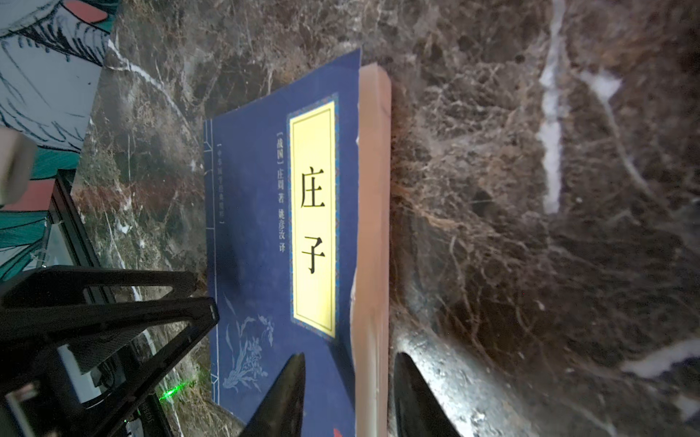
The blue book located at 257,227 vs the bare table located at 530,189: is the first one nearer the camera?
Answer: No.
